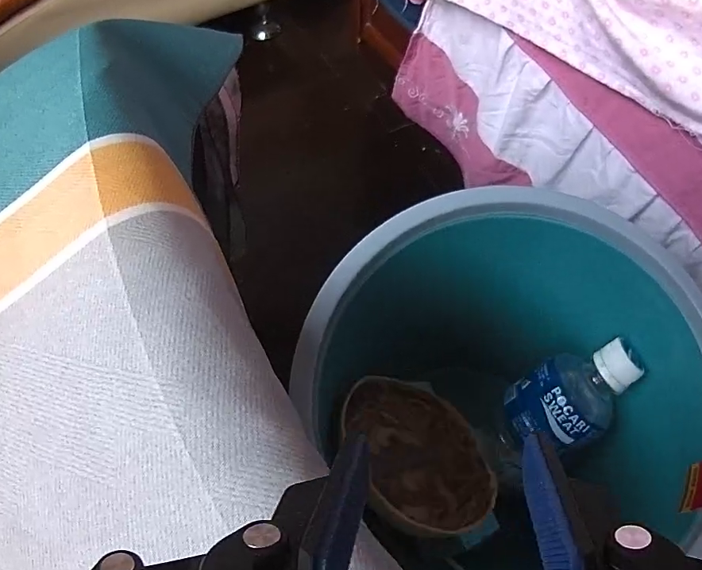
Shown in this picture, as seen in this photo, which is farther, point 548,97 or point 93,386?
point 548,97

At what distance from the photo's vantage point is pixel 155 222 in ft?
0.606

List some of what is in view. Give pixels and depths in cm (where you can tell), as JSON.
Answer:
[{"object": "blue Pocari Sweat bottle", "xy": [564, 401], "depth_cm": 27.1}, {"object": "bin", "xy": [511, 206], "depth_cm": 25.1}, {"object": "brown coconut-like shell", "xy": [415, 452]}]

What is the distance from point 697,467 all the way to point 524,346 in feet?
0.564

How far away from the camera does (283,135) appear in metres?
0.932

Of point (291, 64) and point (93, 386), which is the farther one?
point (291, 64)

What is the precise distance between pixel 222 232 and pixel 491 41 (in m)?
0.344

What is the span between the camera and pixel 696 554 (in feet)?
0.529

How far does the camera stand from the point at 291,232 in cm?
83.6

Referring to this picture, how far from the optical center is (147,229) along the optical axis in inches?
7.15

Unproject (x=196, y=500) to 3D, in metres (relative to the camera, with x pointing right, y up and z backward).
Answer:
(-0.050, -0.065, -0.136)

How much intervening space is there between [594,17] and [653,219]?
0.523ft

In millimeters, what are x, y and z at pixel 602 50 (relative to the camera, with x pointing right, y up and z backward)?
(163, 167, -275)

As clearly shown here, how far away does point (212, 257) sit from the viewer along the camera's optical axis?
19.2 centimetres

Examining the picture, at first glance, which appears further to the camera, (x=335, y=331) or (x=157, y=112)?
(x=157, y=112)

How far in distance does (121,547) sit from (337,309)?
0.455 feet

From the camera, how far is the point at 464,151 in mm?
508

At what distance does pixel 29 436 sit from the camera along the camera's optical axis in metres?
0.145
